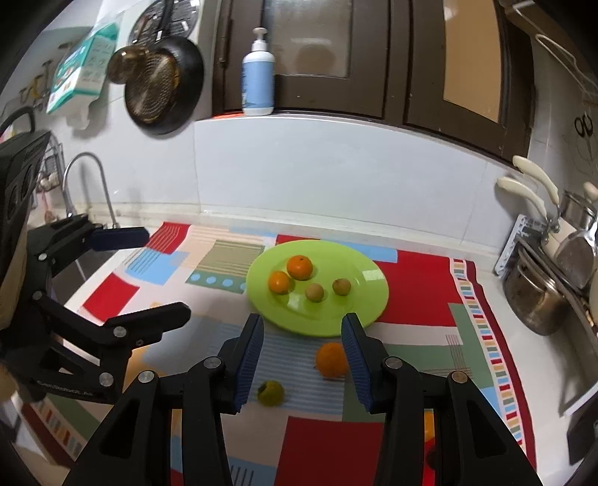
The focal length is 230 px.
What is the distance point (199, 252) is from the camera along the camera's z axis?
0.41 m

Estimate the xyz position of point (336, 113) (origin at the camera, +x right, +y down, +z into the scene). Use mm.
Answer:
(66, -280, 381)

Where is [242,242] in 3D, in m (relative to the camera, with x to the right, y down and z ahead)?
(-0.118, -0.030, 0.443)

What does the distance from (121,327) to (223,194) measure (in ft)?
1.32

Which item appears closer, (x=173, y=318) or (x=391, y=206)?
(x=173, y=318)

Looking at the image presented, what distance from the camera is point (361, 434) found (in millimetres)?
176

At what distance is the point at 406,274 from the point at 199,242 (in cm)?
41.0

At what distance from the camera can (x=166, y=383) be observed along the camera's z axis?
0.07 meters

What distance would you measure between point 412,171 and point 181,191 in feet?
1.56

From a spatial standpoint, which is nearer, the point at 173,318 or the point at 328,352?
the point at 173,318

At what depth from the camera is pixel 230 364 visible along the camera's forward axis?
0.257 feet

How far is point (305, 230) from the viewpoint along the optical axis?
0.45 metres

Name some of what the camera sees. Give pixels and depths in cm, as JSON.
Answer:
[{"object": "patterned mat", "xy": [321, 441], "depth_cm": 17.1}, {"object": "round lime-green plate", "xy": [368, 303], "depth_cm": 31.6}]

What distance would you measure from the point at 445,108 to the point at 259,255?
0.47 meters

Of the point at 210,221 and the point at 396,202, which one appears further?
the point at 210,221

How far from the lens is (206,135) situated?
37.3cm

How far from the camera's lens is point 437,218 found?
1.311 feet

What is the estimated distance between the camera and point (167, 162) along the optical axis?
41.3 centimetres
